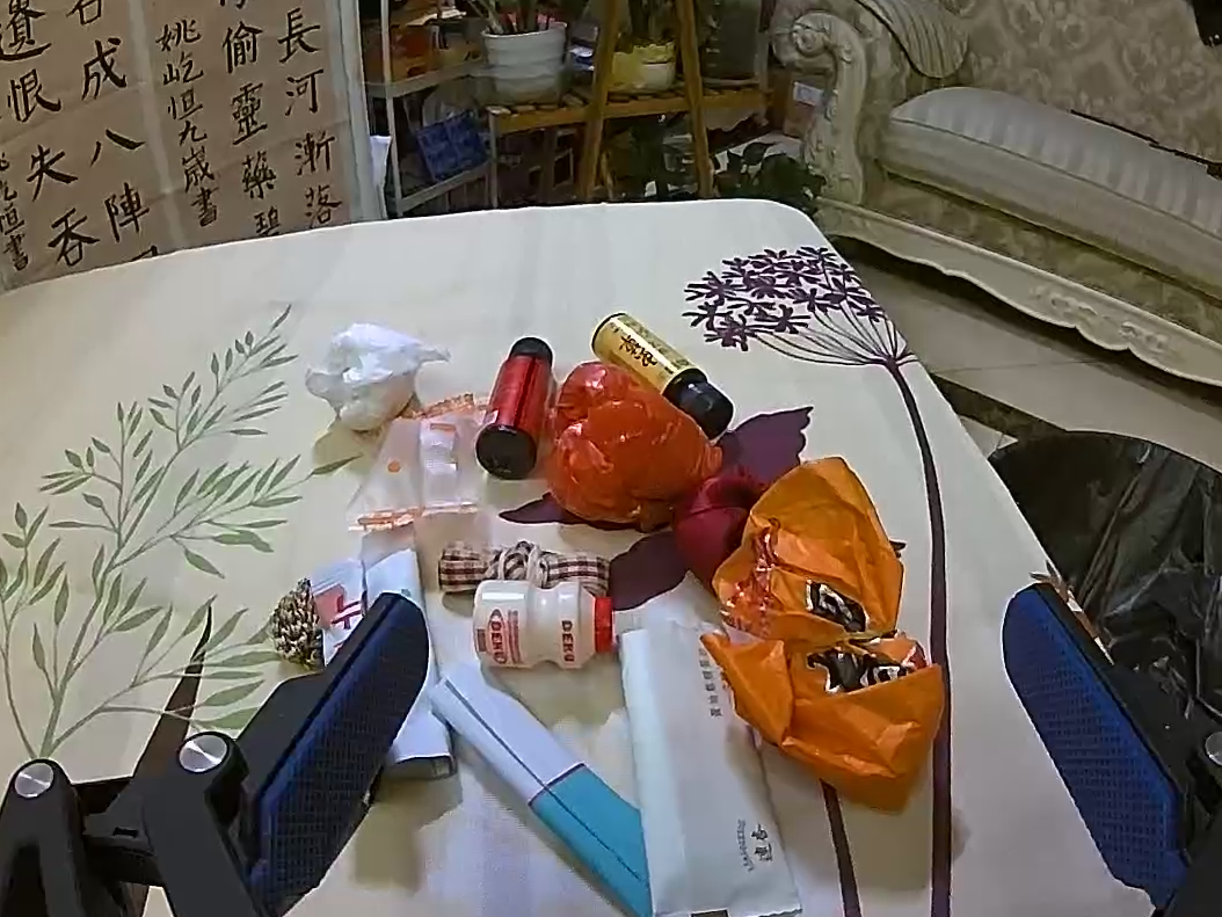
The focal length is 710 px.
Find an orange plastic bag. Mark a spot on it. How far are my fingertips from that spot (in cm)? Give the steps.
Where the fingertips would meet: pixel (711, 589), depth ~ 13.1 cm
Orange plastic bag: pixel (630, 453), depth ~ 22.2 cm
Forward = object depth - fingertip depth = 22.2 - 13.1 = 9.1 cm
Right of the fingertips ~ -2.6 cm
Down from the fingertips ~ -1.9 cm
Straight-line distance = sqrt(forward**2 + right**2 + down**2) = sqrt(9.1**2 + (-2.6)**2 + (-1.9)**2) = 9.7 cm
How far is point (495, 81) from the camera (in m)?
1.138
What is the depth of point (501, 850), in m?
0.150
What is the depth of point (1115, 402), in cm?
139.5
